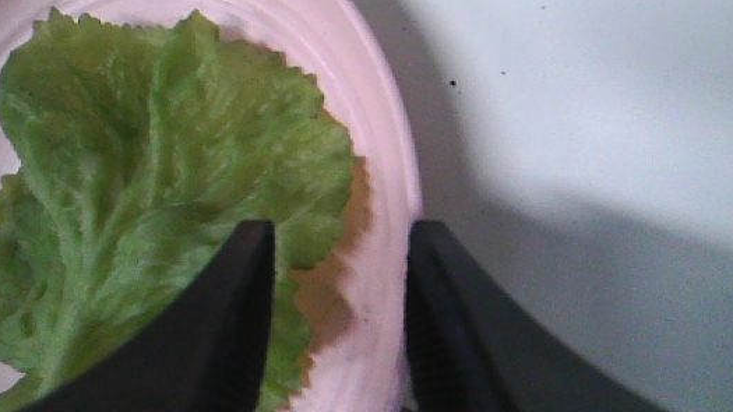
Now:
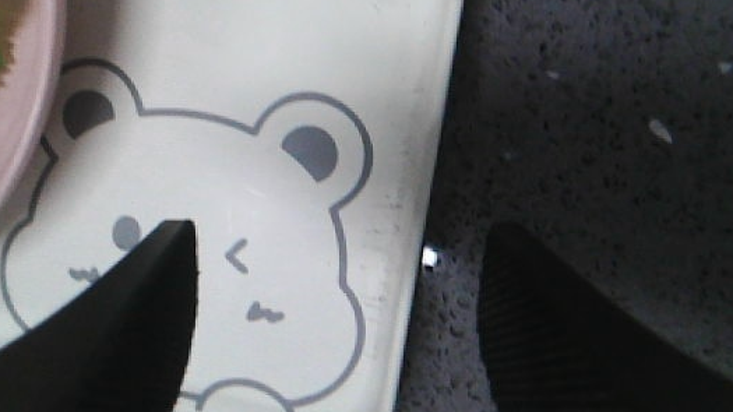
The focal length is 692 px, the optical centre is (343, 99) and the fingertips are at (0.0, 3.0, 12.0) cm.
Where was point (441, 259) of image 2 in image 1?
out of view
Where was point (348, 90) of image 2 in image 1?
out of view
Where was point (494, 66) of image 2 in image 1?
out of view
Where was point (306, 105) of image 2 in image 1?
out of view
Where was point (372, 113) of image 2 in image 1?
out of view
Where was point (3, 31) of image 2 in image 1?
[310, 347]
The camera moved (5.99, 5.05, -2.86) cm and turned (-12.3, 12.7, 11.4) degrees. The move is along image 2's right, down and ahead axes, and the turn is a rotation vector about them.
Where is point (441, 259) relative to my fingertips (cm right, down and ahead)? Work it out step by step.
Match in image 1: out of view, so can't triangulate
Estimated depth: about 19.0 cm
Right of the camera = (x - centre x) * depth / focal length = (441 - 343) * 19.0 / 692 = 2.7 cm
Down from the camera = (y - centre y) * depth / focal length = (259 - 99) * 19.0 / 692 = 4.4 cm
Offset = (right, down, depth) - fingertips = (2.7, 4.4, 19.0) - (0.0, 3.0, 12.0) = (2.7, 1.4, 7.0) cm
Between the fingers? no
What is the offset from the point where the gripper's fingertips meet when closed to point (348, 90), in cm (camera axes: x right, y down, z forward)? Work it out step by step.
Match in image 1: out of view, so can't triangulate
Estimated depth: about 19.4 cm
Right of the camera = (x - centre x) * depth / focal length = (348 - 343) * 19.4 / 692 = 0.1 cm
Down from the camera = (y - centre y) * depth / focal length = (90 - 99) * 19.4 / 692 = -0.3 cm
Offset = (right, down, depth) - fingertips = (0.1, -0.3, 19.4) - (0.0, 3.0, 12.0) = (0.1, -3.3, 7.4) cm
Between the fingers? no
